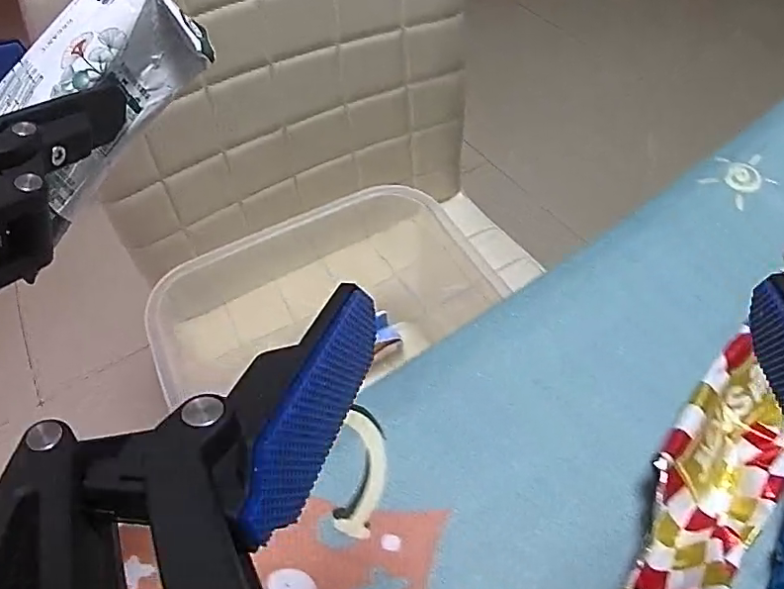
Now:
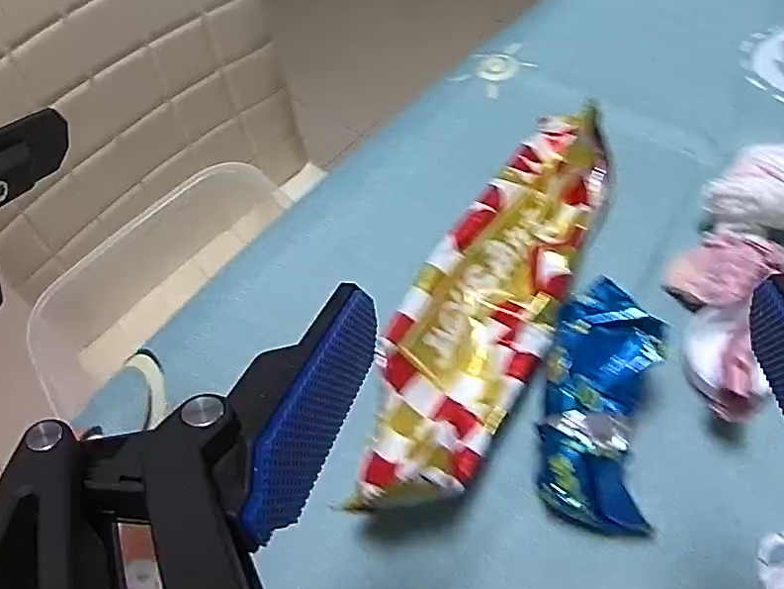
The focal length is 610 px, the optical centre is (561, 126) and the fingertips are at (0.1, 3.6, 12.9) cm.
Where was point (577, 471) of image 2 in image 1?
out of view
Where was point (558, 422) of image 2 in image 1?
out of view
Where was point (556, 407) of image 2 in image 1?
out of view
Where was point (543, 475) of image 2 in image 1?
[781, 587]
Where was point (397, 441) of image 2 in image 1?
[662, 551]
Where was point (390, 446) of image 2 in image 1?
[656, 556]
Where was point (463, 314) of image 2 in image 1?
[721, 431]
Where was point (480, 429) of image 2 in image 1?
[739, 544]
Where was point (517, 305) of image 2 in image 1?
[766, 428]
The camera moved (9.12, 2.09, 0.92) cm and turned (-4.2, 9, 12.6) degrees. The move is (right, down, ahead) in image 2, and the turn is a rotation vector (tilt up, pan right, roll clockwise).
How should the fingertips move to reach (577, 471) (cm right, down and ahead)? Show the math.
In image 1: out of view, so can't triangulate
Estimated depth ~ 17.0 cm
Right of the camera ~ 0.5 cm
Down from the camera ~ 10.9 cm
From the fingertips = (right, down, depth) - fingertips = (0.5, 10.9, 17.0) - (0.1, 3.6, 12.9) = (0.4, 7.3, 4.1) cm
If I closed now, would that point be between the fingertips? no
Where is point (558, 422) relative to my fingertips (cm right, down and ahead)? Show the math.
In image 1: out of view, so can't triangulate
Estimated depth ~ 17.9 cm
Right of the camera ~ -0.1 cm
Down from the camera ~ 9.4 cm
From the fingertips = (right, down, depth) - fingertips = (-0.1, 9.4, 17.9) - (0.1, 3.6, 12.9) = (-0.2, 5.8, 5.0) cm
If I closed now, would that point be between the fingertips? no
